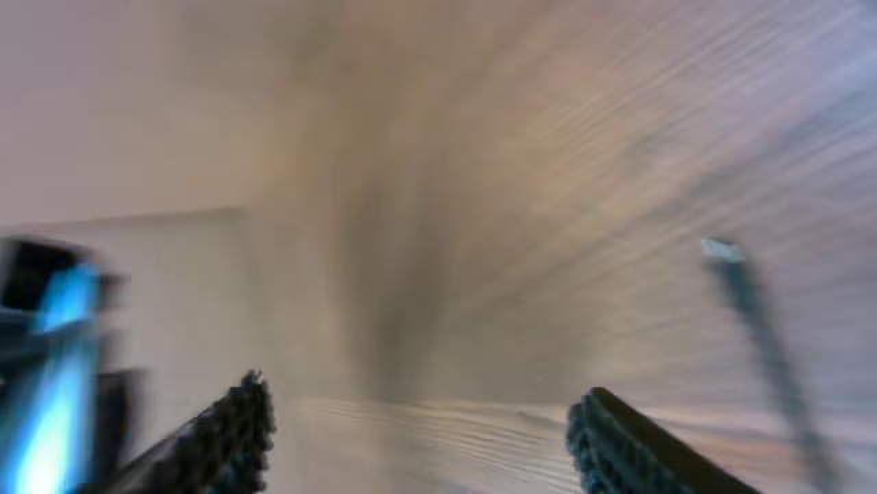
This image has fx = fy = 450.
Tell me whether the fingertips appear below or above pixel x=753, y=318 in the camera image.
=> below
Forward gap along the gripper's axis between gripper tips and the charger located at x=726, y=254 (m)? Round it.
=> 0.09m
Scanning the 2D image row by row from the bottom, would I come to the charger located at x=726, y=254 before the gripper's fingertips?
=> no
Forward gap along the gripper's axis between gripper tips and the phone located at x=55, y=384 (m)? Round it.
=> 0.06m
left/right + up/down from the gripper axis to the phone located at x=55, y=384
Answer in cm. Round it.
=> 14cm left, 5cm down
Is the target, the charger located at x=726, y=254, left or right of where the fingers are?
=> right
